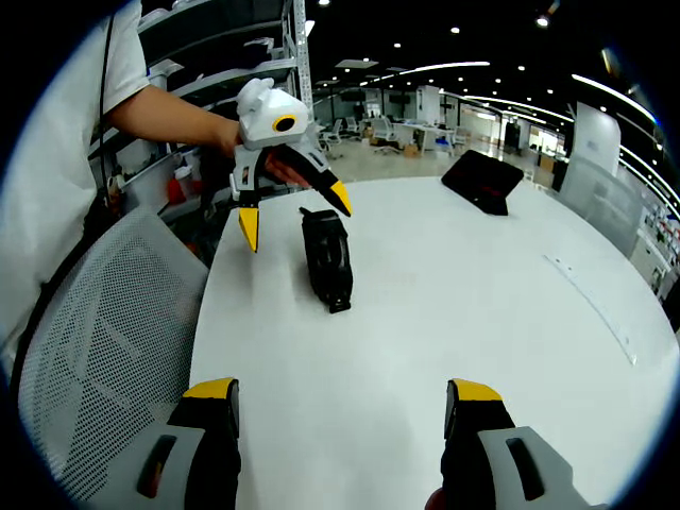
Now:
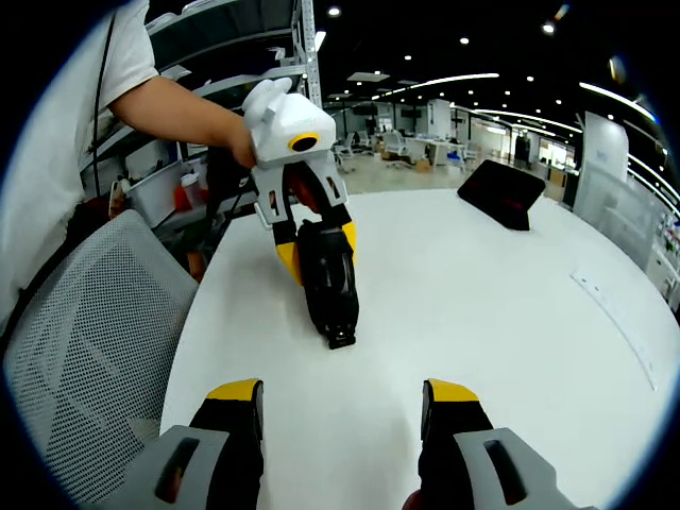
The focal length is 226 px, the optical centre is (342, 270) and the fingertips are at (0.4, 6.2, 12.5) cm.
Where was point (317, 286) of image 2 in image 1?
[319, 261]
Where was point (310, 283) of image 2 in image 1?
[313, 258]
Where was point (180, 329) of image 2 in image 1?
[196, 312]
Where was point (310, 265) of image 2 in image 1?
[312, 245]
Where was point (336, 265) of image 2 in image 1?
[334, 245]
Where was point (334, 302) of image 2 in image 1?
[333, 274]
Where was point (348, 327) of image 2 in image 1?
[344, 295]
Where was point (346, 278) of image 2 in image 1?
[343, 256]
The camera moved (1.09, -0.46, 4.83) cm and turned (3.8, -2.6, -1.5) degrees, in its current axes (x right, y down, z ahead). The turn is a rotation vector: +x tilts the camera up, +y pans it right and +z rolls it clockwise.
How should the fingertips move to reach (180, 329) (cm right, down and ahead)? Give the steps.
Match in image 1: (196, 312)
Lens distortion: too large to triangulate
Depth: about 24.4 cm
Right of the camera: about -22.4 cm
Down from the camera: about 8.2 cm
Offset = (right, down, depth) - fingertips = (-22.4, 8.2, 24.4) - (0.4, 6.2, 12.5) = (-22.8, 2.0, 11.9) cm
Between the fingers? no
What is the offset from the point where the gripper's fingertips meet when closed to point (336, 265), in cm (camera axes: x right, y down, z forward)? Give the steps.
Match in image 1: (334, 245)
Lens distortion: small
Corrected for the turn = (334, 245) rotated by (-3.8, 2.6, 1.5) degrees = (345, 260)
Parallax in x = 345 - 336 = 9 px, too small to triangulate
Depth: about 19.5 cm
Right of the camera = (x - centre x) * depth / focal length = (336 - 342) * 19.5 / 226 = -0.5 cm
Down from the camera = (y - centre y) * depth / focal length = (265 - 270) * 19.5 / 226 = -0.4 cm
Offset = (right, down, depth) - fingertips = (-0.5, -0.4, 19.5) - (0.4, 6.2, 12.5) = (-0.9, -6.6, 7.0) cm
Between the fingers? no
